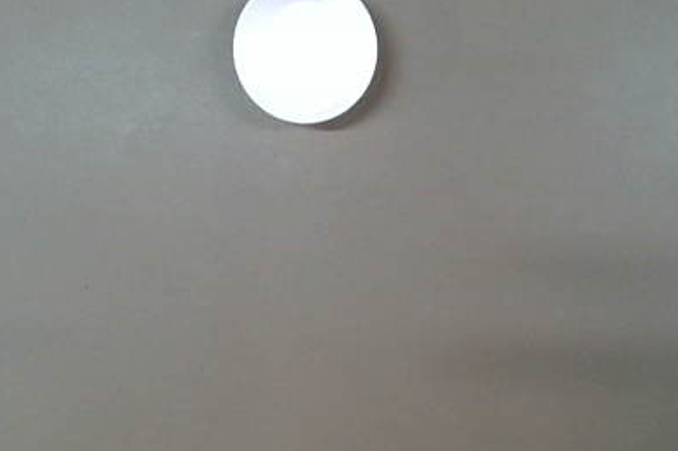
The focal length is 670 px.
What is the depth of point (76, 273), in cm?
63.1
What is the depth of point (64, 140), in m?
0.612
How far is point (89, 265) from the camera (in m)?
0.629
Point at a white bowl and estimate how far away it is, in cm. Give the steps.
Pixel: (305, 37)
Edge pixels: (234, 49), (376, 49)
Apparent size = 376 - 234 = 142 px
Real size ≈ 12.1 cm
Distance = focal length · real size / apparent size = 670 · 12.1 / 142 = 57.1 cm
